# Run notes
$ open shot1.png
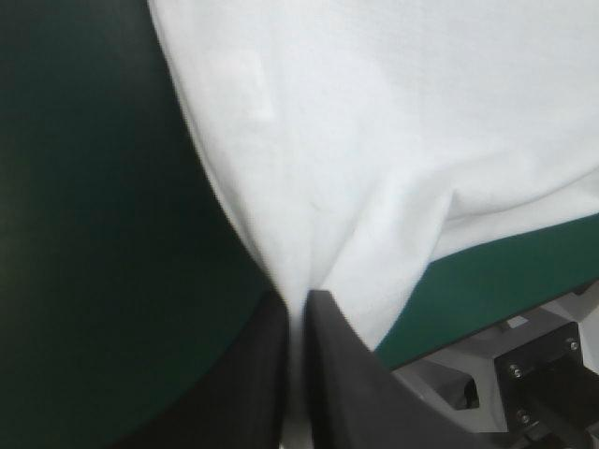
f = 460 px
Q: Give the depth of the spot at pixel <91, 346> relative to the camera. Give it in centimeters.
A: 18.4cm
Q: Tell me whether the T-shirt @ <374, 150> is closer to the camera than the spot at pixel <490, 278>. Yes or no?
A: yes
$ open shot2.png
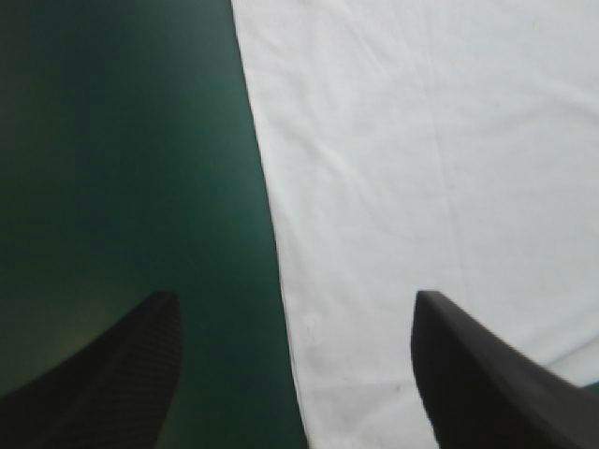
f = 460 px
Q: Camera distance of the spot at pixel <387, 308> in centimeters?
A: 31.9cm
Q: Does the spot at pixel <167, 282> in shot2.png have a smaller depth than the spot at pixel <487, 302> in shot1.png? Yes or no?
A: no
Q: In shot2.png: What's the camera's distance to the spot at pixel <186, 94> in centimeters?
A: 33.1cm
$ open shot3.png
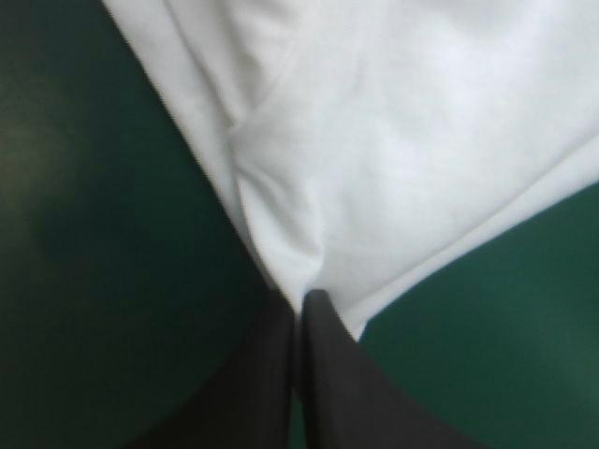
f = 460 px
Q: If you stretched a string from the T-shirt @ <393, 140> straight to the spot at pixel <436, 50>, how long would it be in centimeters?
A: 2.4cm
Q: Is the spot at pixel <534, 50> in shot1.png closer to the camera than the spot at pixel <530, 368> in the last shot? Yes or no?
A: no
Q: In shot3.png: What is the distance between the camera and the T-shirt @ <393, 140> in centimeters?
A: 11.8cm
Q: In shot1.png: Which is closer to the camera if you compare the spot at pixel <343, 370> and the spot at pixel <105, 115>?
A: the spot at pixel <343, 370>
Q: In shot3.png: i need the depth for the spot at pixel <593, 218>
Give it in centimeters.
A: 14.0cm
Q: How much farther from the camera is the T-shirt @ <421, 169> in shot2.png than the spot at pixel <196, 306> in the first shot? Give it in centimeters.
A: 13.9cm
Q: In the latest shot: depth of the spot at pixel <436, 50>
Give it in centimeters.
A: 11.3cm
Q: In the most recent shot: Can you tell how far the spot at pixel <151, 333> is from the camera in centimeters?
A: 12.6cm
